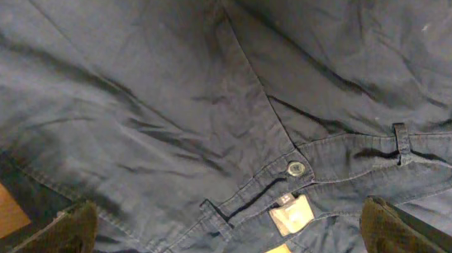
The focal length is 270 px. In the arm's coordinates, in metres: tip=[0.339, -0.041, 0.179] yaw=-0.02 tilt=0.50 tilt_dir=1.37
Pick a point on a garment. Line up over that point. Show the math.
Garment: pixel (162, 83)
Going straight down, the gripper lands at: (210, 163)
Offset right in the image: about -0.052 m
Offset up in the image: about 0.085 m
Image right, in the arm's axes = (cos(yaw), sin(yaw)) = (cos(-0.02), sin(-0.02)) = (1.000, -0.020)
Image up, in the arm's axes = (-sin(yaw), cos(yaw)) = (0.020, 1.000)
Move = offset right * image right + offset up * image up = -0.052 * (1.000, -0.020) + 0.085 * (0.020, 1.000) = (-0.050, 0.086) m
Goal = tip + move = (0.339, -0.041) + (-0.050, 0.086) = (0.289, 0.045) m
Length of the move = sqrt((-0.050)^2 + 0.086^2) = 0.099 m
Lined up already (within 0.02 m)? 0.099 >= 0.02, so no
